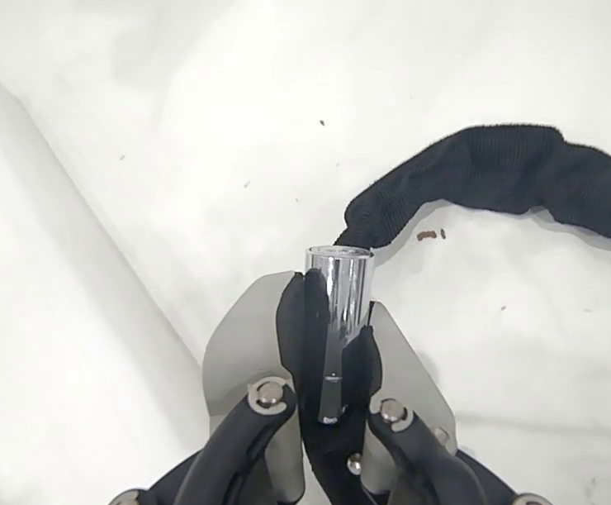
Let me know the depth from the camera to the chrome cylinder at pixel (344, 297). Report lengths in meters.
0.110 meters
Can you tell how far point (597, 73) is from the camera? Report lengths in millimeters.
173 millimeters
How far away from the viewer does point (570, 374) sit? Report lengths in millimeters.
136 millimeters
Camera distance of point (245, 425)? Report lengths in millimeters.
79 millimeters
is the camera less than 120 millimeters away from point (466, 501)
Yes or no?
yes
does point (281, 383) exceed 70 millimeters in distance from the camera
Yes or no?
yes
